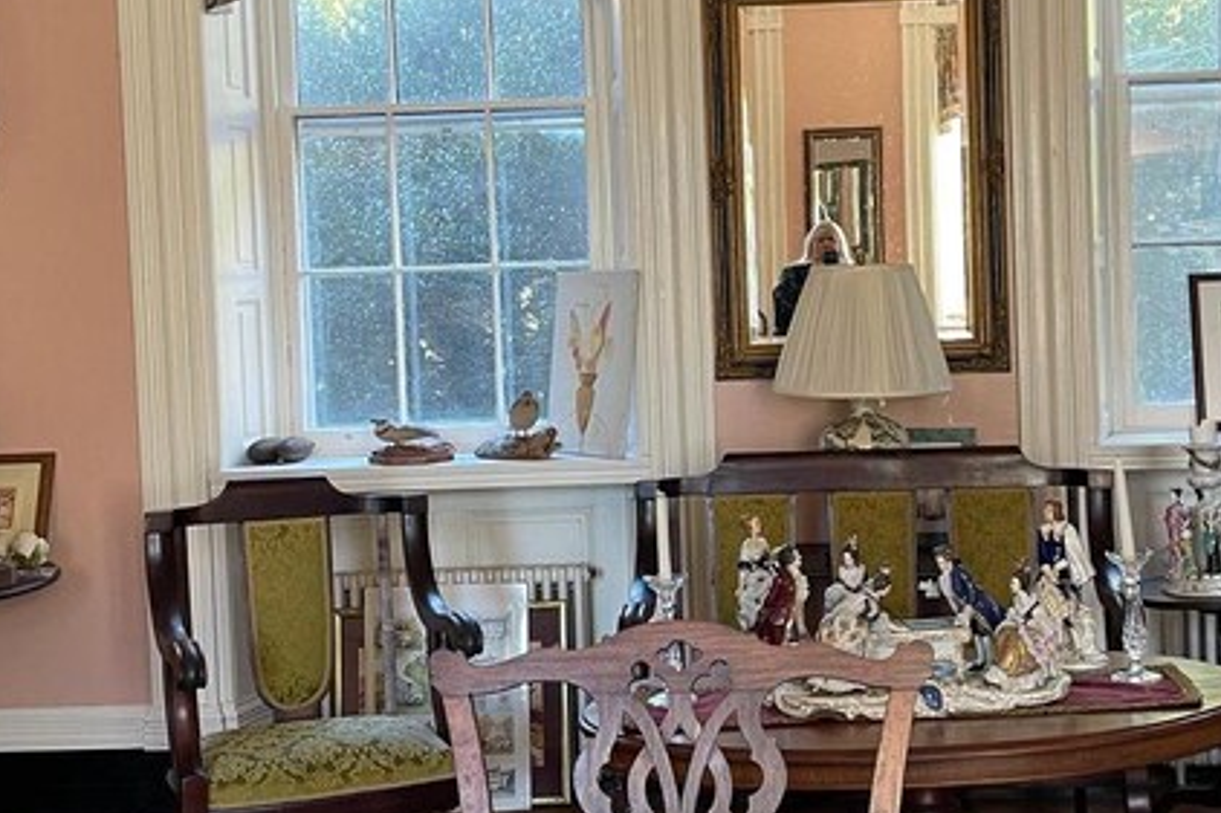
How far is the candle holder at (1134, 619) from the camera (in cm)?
409.8
